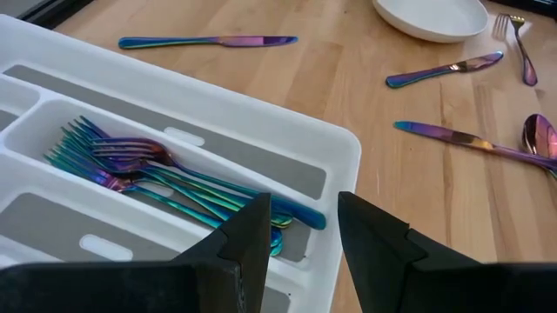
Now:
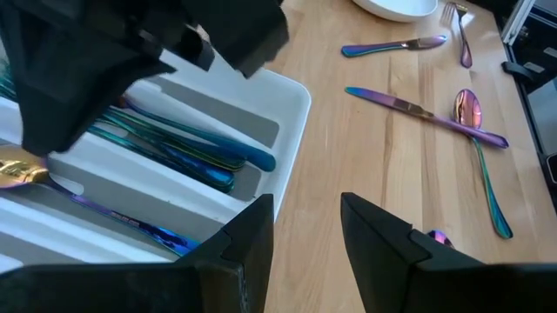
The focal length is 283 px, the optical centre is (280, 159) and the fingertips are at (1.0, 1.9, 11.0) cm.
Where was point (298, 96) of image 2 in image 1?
[343, 138]
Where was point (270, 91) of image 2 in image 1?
[310, 134]
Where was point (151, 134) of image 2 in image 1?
[196, 192]
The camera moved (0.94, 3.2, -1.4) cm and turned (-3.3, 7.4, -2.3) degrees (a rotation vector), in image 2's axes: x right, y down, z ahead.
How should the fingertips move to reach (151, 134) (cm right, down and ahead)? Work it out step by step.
In image 1: (196, 192)
Lens distortion: small
With the camera's turn undone = (196, 192) rotated by (3.3, -7.4, 2.3) degrees = (154, 172)
Parallax in y = 172 − 134 = 38 px
Pixels from centre = 172 − 159 = 13 px
Depth = (focal length × move down − pixels from centre × move ahead) / parallax = (283 × 3.2 − 13 × (-1.4)) / 38 = (905.6 − (-18.2)) / 38 = 923.8 / 38 = 24.3 cm
Right of the camera = (x − centre x) × depth / focal length = (151 − 280) × 24.3 / 283 = -11.1 cm
Down from the camera = (y − centre y) × depth / focal length = (134 − 159) × 24.3 / 283 = -2.1 cm
Offset = (right, down, depth) − fingertips = (-11.1, -2.1, 24.3) − (1.0, 1.9, 11.0) = (-12.1, -4.0, 13.3) cm
Would the fingertips close on that exact spot? no
